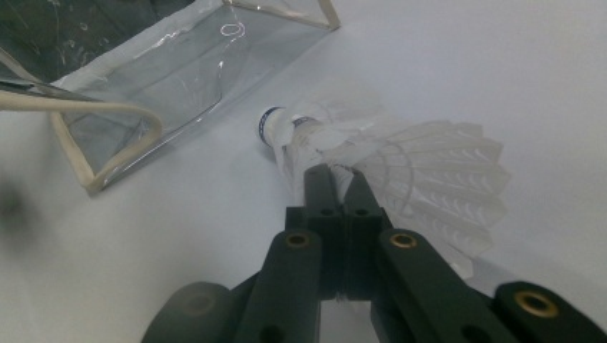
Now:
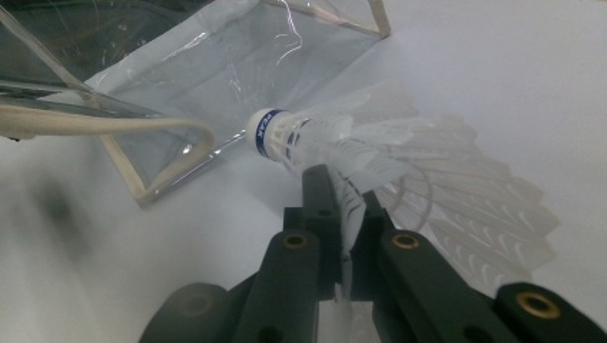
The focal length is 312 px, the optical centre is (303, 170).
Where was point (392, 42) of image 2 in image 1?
[343, 33]
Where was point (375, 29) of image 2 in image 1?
[325, 22]
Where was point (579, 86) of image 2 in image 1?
[501, 62]
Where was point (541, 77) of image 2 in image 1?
[470, 56]
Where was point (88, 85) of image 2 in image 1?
[48, 86]
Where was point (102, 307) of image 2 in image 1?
[41, 292]
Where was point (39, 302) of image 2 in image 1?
out of view
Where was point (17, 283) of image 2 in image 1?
out of view
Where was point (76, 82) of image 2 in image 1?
[34, 82]
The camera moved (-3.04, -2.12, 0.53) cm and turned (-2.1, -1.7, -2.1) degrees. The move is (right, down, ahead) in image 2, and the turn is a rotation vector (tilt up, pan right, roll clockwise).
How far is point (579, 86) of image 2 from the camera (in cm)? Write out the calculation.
In image 1: (501, 62)
Lens distortion: small
With the camera's turn undone = (501, 62) rotated by (2.1, 1.7, 2.1) degrees = (521, 55)
Parallax in x = 521 − 579 = -58 px
Pixels from centre = 521 − 303 = 218 px
Depth = (focal length × move right − pixels from centre × move ahead) / parallax = (312 × (-3.04) − 218 × 0.53) / (-58) = (-948.48 − 115.54) / (-58) = -1064.02 / (-58) = 18.3 cm
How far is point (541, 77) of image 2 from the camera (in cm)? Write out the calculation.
In image 1: (470, 56)
Lens distortion: small
With the camera's turn undone = (470, 56) rotated by (2.1, 1.7, 2.1) degrees = (489, 47)
Parallax in x = 489 − 541 = -52 px
Pixels from centre = 489 − 303 = 186 px
Depth = (focal length × move right − pixels from centre × move ahead) / parallax = (312 × (-3.04) − 186 × 0.53) / (-52) = (-948.48 − 98.58) / (-52) = -1047.06 / (-52) = 20.1 cm
